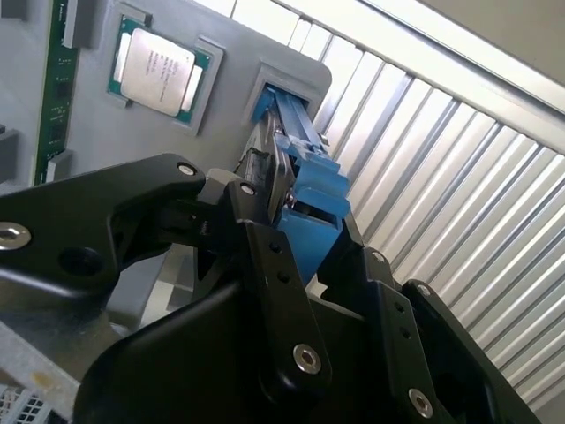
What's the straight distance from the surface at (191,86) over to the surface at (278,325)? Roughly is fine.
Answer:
~0.20 m.
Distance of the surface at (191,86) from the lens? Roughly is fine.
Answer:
~0.23 m.
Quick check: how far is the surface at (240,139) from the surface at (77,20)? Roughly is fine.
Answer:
~0.12 m.
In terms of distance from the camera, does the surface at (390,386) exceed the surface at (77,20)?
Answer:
No.
